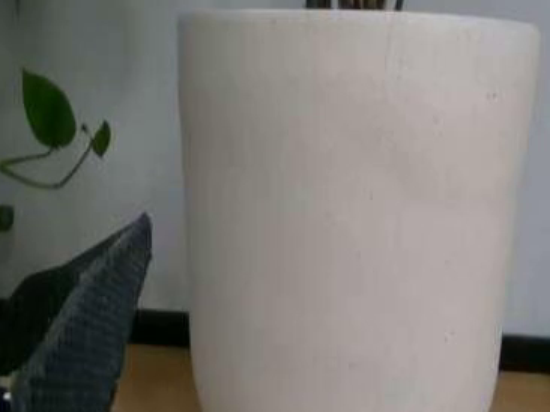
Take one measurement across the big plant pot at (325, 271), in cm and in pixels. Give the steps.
True span ≈ 33.9 cm
Edge pixels: (189, 270), (506, 274)
Span in the image = √((506 − 189)² + (274 − 270)²) = 317 px
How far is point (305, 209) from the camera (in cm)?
43.2
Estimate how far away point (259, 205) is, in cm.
45.0
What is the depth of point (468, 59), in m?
0.416
